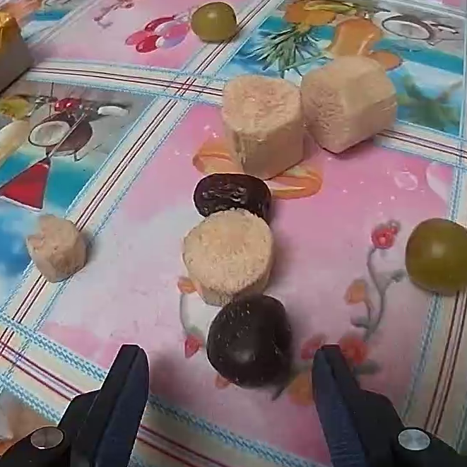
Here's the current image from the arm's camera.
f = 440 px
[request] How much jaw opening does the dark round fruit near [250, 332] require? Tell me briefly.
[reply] That'd be about 0.023 metres.
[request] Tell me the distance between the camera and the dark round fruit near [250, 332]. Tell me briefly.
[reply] 0.115 metres or so.
